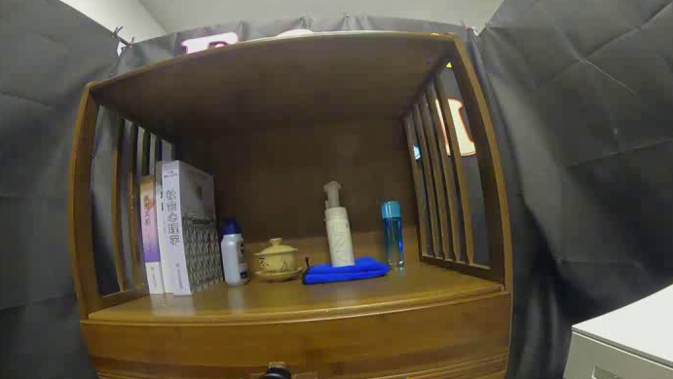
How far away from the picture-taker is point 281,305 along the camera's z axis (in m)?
0.347

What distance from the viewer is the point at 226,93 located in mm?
497

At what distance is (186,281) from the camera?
44.0 cm

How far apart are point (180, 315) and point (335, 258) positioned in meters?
0.317

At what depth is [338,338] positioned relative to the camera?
29.5 centimetres

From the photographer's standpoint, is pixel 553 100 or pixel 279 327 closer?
pixel 279 327

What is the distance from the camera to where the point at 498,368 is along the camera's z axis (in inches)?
11.35

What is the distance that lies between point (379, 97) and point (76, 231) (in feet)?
1.831

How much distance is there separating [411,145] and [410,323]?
475 millimetres

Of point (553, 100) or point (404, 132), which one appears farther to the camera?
point (553, 100)

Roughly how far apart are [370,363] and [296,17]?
1796 millimetres

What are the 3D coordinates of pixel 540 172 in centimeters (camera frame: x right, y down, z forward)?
(76.0, -11.1, 103.1)

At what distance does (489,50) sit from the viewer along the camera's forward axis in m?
1.330

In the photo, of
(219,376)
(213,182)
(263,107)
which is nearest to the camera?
(219,376)

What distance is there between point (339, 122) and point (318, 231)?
0.281m

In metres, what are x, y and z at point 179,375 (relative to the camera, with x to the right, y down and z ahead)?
(-0.184, 0.238, 0.275)

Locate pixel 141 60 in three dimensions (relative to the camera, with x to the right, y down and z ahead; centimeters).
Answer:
(-89.7, -77.0, 121.0)

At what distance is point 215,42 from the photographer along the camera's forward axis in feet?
4.362

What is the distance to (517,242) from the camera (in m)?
1.093

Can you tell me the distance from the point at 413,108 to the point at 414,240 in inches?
12.54

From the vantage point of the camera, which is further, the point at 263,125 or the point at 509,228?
the point at 263,125

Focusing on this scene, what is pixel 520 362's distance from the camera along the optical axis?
93.7 cm

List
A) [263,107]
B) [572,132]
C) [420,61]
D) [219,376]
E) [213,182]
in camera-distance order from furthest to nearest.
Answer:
[572,132] > [213,182] > [263,107] > [420,61] > [219,376]
